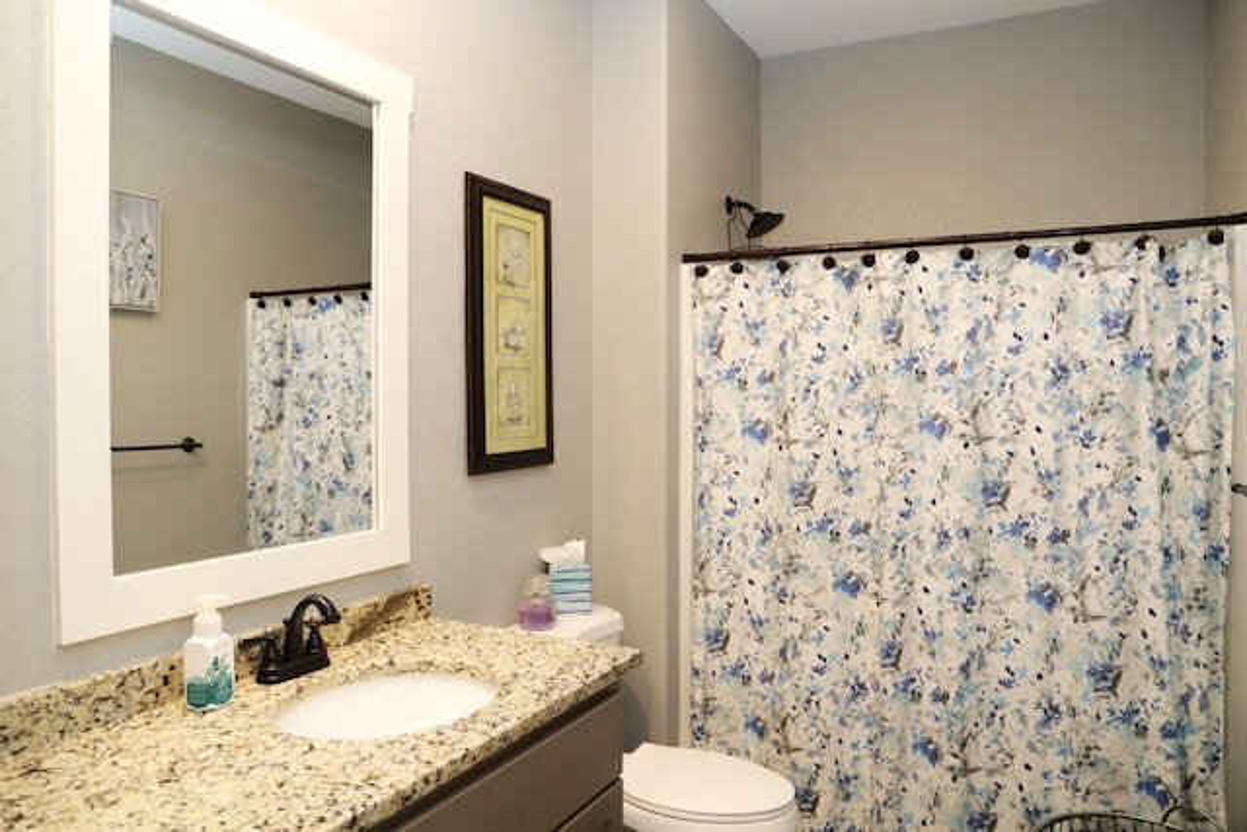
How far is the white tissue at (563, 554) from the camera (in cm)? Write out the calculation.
Edges: (539, 556), (586, 551)
True span ≈ 13.1 cm
Apparent span = sqrt((586 - 539)^2 + (556 - 551)^2) = 47 px
Focal length ≈ 820 px
Distance = focal length * true span / apparent span = 820 * 13.1 / 47 = 228.6 cm
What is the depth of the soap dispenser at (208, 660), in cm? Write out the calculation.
Edges: (205, 594), (210, 710)
True span ≈ 18.0 cm
Apparent span = sqrt((210 - 205)^2 + (710 - 594)^2) = 116 px
Distance = focal length * true span / apparent span = 820 * 18.0 / 116 = 127.2 cm
